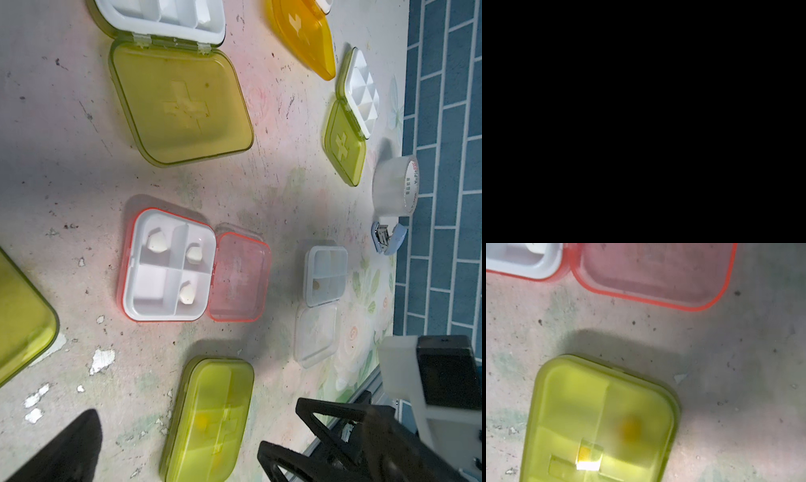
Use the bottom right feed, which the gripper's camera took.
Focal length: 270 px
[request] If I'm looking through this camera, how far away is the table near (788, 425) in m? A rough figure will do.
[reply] 0.12m
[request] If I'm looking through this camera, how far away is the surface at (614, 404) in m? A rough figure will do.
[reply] 0.12m
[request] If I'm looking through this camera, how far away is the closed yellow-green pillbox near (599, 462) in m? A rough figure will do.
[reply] 0.12m
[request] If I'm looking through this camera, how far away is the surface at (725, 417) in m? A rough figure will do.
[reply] 0.13m
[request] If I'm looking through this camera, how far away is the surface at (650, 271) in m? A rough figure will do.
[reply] 0.13m
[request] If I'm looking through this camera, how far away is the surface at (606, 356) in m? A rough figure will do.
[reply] 0.14m
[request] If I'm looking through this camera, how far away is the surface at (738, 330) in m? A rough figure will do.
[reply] 0.12m
